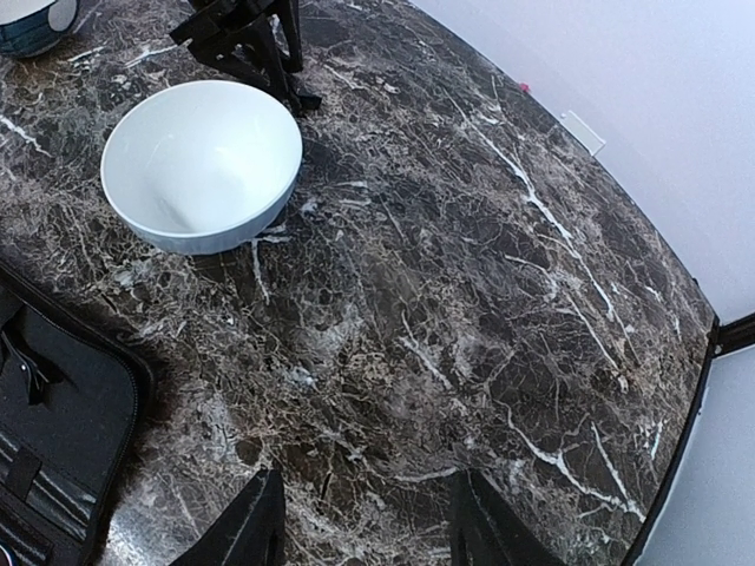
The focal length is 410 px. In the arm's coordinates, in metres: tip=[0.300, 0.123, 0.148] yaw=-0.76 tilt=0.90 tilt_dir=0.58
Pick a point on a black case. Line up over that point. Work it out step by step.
Black case: at (77, 389)
Spot straight below the gripper: (302, 467)
Error right in the picture ≈ -0.132 m
Error up in the picture ≈ 0.030 m
Picture right, in the arm's axes = (cos(yaw), sin(yaw)) = (cos(-0.76), sin(-0.76)) = (0.725, -0.689)
Picture up, in the arm's axes = (-sin(yaw), cos(yaw)) = (0.689, 0.725)
Move = error right × picture right + error up × picture up = -0.132 × (0.725, -0.689) + 0.030 × (0.689, 0.725) = (-0.075, 0.113) m
Goal = tip + move = (0.300, 0.123) + (-0.075, 0.113) = (0.225, 0.236) m
Distance to move = √((-0.075)² + 0.113²) = 0.136 m
Already lined up (within 0.02 m)? 0.136 ≥ 0.02, so no
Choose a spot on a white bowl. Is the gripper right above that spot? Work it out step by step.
White bowl: at (203, 159)
Spot straight below the gripper: (302, 467)
Error right in the picture ≈ -0.082 m
Error up in the picture ≈ 0.190 m
Picture right, in the arm's axes = (cos(yaw), sin(yaw)) = (cos(-0.76), sin(-0.76)) = (0.725, -0.689)
Picture up, in the arm's axes = (-sin(yaw), cos(yaw)) = (0.689, 0.725)
Move = error right × picture right + error up × picture up = -0.082 × (0.725, -0.689) + 0.190 × (0.689, 0.725) = (0.071, 0.194) m
Goal = tip + move = (0.300, 0.123) + (0.071, 0.194) = (0.371, 0.317) m
Distance to move = √(0.071² + 0.194²) = 0.207 m
Lined up (within 0.02 m)? 0.207 ≥ 0.02, so no
